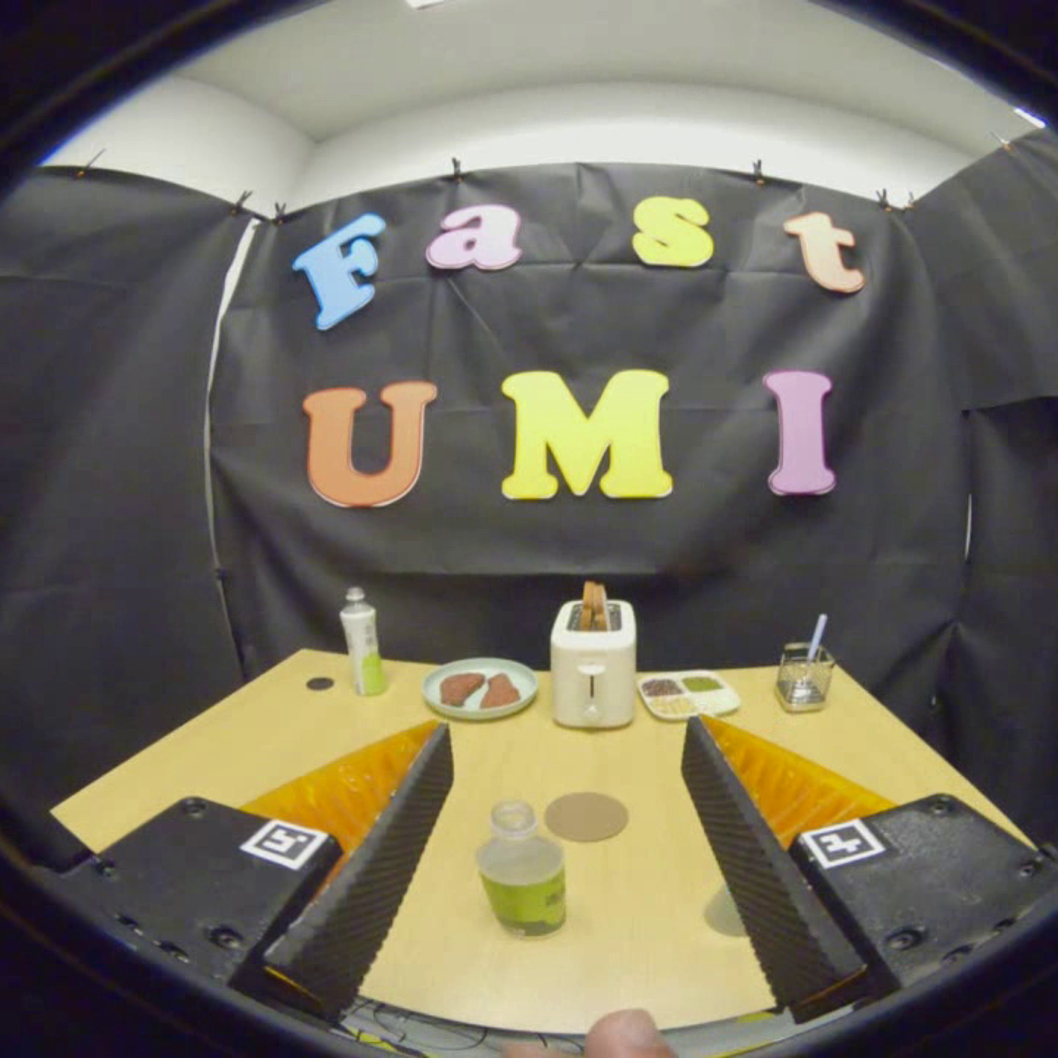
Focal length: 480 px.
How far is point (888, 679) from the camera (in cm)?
88.6
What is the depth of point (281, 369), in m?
0.895
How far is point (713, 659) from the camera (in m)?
0.945
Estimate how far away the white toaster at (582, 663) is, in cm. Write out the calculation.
Actual size ≈ 11.4 cm
Edges: (551, 663), (635, 663)
Size in pixels = 635 - 551 = 84 px
Depth = focal length * actual size / size in pixels = 480 * 11.4 / 84 = 65.1 cm
